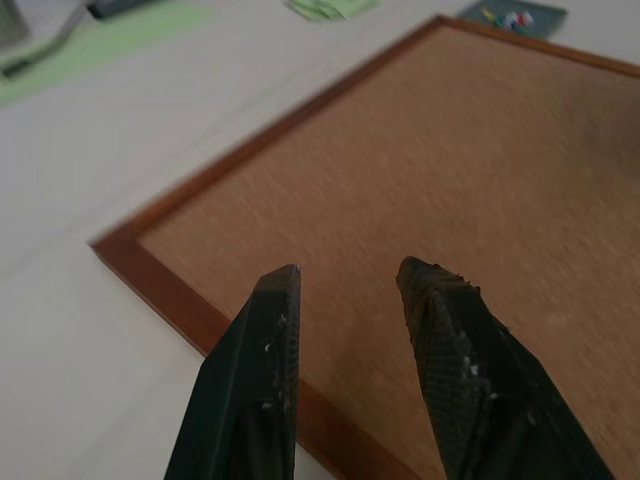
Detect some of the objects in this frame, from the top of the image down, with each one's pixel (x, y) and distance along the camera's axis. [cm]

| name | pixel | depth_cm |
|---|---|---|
| gray tray | [547, 19] | 40.1 |
| green cloth | [96, 43] | 41.5 |
| framed cork board | [504, 161] | 25.4 |

